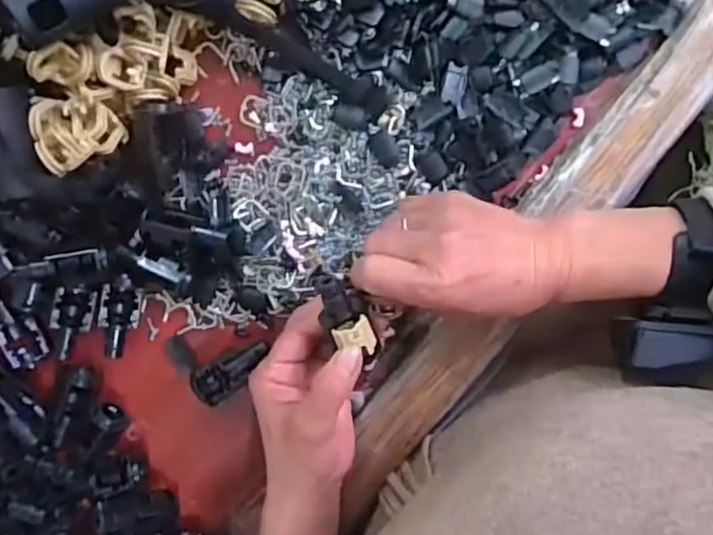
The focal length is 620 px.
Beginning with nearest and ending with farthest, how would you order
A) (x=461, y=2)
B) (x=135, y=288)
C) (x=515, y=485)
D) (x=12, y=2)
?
1. (x=515, y=485)
2. (x=12, y=2)
3. (x=461, y=2)
4. (x=135, y=288)

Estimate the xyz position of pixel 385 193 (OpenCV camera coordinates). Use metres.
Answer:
(0.018, -0.047, 0.394)

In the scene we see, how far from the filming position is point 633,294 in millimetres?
328

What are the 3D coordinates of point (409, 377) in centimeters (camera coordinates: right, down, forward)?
(3.5, 7.2, 40.8)

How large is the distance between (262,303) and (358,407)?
0.094 meters

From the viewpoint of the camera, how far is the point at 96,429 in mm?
403

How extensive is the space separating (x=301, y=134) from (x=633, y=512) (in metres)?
0.271

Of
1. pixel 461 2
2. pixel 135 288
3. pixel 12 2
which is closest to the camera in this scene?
pixel 12 2

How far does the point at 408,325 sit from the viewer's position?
412 mm

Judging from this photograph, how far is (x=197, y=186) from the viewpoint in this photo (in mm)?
397

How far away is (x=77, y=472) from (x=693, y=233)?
1.308 ft

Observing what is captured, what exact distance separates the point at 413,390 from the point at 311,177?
0.152 metres

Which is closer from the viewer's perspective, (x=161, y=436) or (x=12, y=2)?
(x=12, y=2)

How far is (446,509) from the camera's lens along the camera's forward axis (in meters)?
0.291

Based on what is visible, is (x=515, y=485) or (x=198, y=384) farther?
(x=198, y=384)

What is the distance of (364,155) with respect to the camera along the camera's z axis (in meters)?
0.385

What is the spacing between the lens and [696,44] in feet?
1.206

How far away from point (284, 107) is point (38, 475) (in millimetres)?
287

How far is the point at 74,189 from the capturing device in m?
0.366

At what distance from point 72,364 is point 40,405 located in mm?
37

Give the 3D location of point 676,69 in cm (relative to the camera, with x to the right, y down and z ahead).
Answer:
(19.0, -11.7, 37.0)

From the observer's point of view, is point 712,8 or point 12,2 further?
point 712,8

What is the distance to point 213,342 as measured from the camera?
16.33 inches
